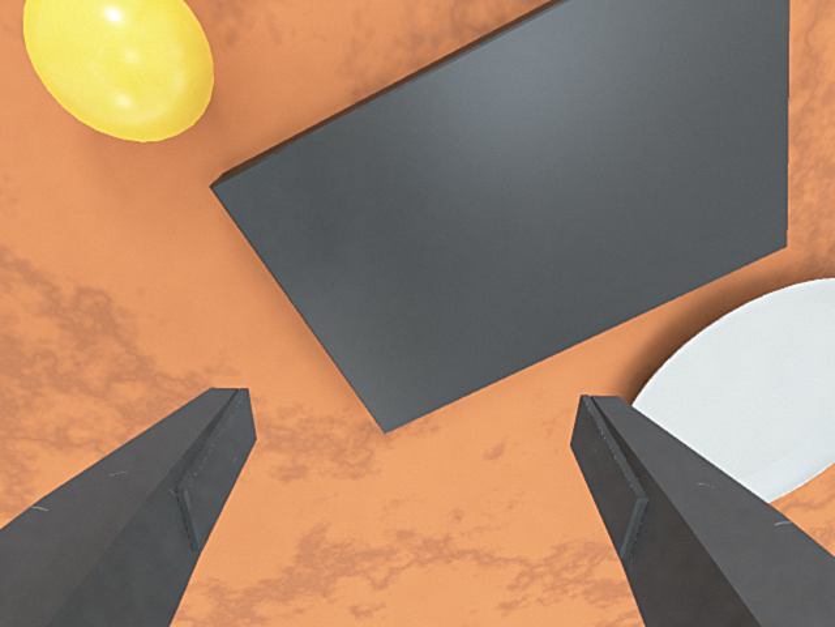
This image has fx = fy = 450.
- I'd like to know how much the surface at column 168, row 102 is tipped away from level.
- 49 deg.
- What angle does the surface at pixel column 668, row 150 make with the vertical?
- 90 deg.
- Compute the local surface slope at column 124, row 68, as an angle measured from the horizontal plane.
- 20 deg.
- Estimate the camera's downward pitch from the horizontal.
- 60 deg.
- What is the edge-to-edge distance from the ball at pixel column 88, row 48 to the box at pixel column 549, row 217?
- 1.6 cm.
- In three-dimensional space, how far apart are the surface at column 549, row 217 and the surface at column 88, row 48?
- 14.1 cm.
